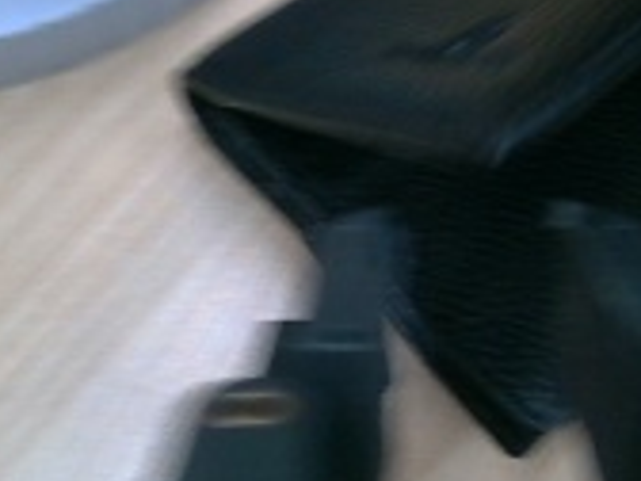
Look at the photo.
**Question:** Range to the spot at pixel (524, 177)?
**Answer:** around 15.9 centimetres

**Question:** For this image, determine the depth of the spot at pixel (272, 59).
**Answer:** around 14.8 centimetres

**Question:** From this vantage point, how far off is the spot at pixel (116, 62)?
**Answer:** around 17.8 centimetres

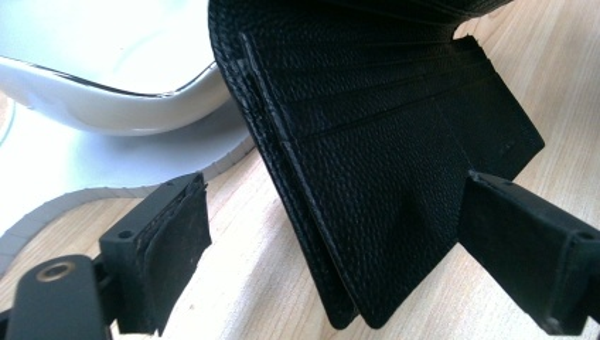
**Question:** Range to the spot at pixel (24, 47)?
**Answer:** around 14.1 centimetres

**Question:** For this image, determine the depth of the spot at pixel (422, 104).
**Answer:** around 14.8 centimetres

**Question:** From this vantage point, how far off is the spot at pixel (544, 155)?
**Answer:** around 19.6 centimetres

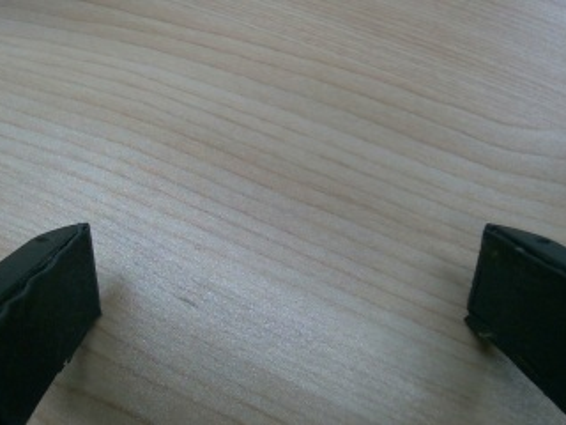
**Question:** Range to the spot at pixel (160, 140)?
**Answer:** around 11.3 centimetres

**Question:** For this image, determine the depth of the spot at pixel (563, 174).
**Answer:** around 11.9 centimetres

**Question:** From this vantage point, how far off is the spot at pixel (441, 69)?
**Answer:** around 13.5 centimetres

